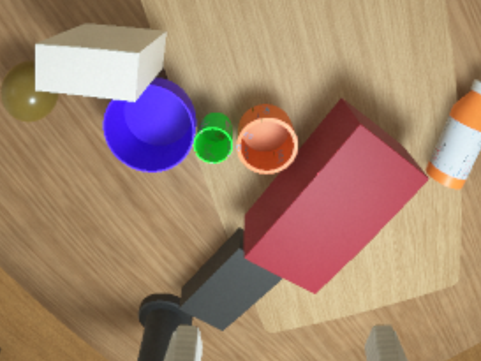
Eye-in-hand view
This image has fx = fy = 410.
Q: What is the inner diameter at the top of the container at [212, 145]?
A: 4.0 cm.
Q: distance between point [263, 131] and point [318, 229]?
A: 13.6 cm.
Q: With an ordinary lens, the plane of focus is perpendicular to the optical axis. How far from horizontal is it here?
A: 29°.
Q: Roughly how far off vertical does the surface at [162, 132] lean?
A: 90°.
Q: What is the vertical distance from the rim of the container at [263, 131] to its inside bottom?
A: 4.9 cm.
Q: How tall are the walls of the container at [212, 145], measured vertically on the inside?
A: 5.3 cm.
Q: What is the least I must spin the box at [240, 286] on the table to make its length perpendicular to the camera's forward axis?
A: 52°.
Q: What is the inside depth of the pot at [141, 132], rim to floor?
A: 5.4 cm.
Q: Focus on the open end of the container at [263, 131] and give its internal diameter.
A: 6.0 cm.
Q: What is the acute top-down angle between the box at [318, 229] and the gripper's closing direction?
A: 55°.
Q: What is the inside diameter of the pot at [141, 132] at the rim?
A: 9.9 cm.
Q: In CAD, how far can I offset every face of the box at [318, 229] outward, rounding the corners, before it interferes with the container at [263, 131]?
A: 1.6 cm.
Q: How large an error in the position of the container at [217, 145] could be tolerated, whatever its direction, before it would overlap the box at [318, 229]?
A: 8.0 cm.
